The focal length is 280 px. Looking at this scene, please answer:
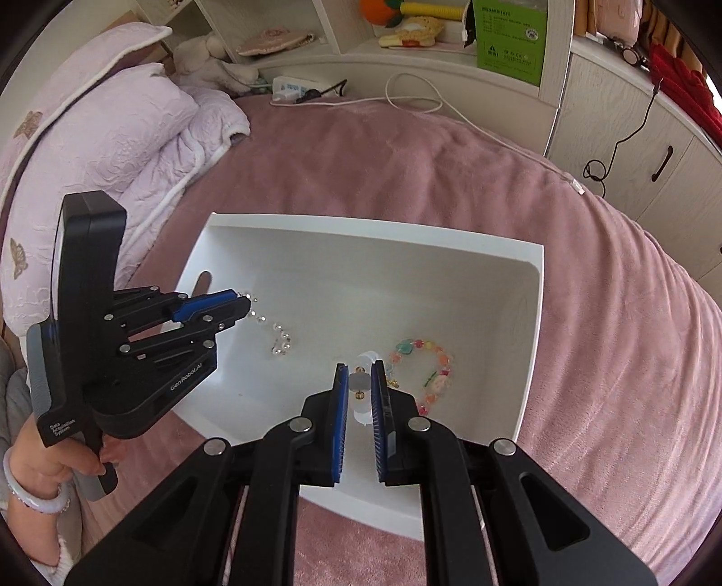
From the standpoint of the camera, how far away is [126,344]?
113 mm

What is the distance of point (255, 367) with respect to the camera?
28.2cm

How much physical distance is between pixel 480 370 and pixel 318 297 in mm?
173

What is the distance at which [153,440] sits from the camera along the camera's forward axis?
10.99 inches

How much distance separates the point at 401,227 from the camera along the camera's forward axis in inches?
6.81

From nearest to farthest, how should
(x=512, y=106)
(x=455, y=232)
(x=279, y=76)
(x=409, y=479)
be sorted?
(x=409, y=479) → (x=455, y=232) → (x=512, y=106) → (x=279, y=76)

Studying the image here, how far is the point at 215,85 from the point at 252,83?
0.351 feet

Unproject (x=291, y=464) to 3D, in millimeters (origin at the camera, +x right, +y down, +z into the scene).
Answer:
(-19, 44, 63)

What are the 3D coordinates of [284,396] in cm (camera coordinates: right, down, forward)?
(-7.7, 9.8, 26.2)

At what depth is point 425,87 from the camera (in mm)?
342

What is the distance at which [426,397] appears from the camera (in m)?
0.22

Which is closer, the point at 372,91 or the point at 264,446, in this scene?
the point at 264,446

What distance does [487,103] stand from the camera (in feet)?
0.99

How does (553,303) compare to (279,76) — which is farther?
(279,76)

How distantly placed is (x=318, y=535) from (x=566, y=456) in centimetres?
24.2

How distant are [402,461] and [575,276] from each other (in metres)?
0.26

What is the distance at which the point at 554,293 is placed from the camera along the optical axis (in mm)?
214
